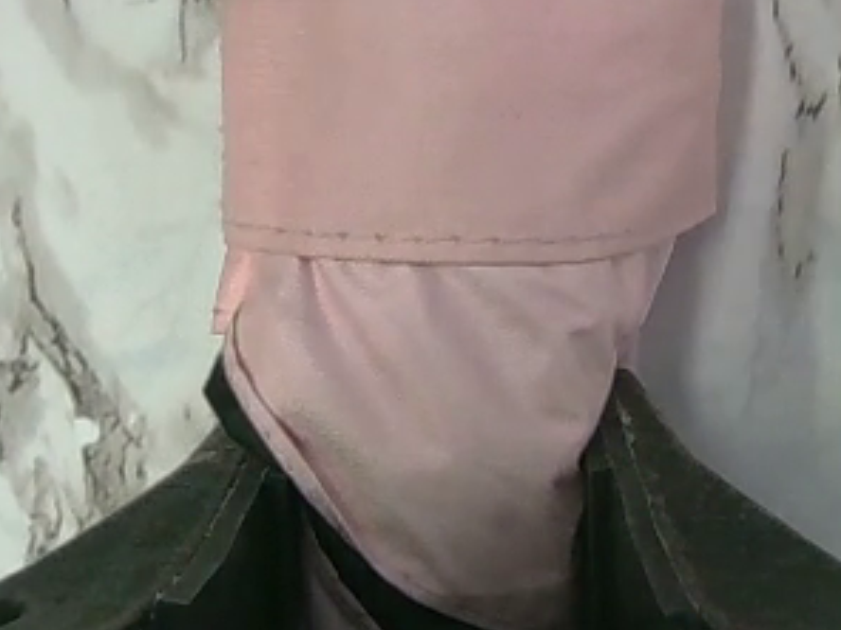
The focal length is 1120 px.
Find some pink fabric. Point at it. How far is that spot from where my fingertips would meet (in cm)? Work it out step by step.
Where the fingertips would meet: at (459, 398), depth ≈ 14.9 cm
Pink fabric: at (558, 72), depth ≈ 10.8 cm
Forward = object depth - fingertip depth = 10.8 - 14.9 = -4.1 cm
Right of the fingertips ≈ 1.1 cm
Down from the fingertips ≈ -3.7 cm
Straight-line distance = √(forward² + right² + down²) = √((-4.1)² + 1.1² + (-3.7)²) = 5.6 cm
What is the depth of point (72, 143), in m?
0.197
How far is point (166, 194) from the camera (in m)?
0.189
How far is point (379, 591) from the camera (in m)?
0.110
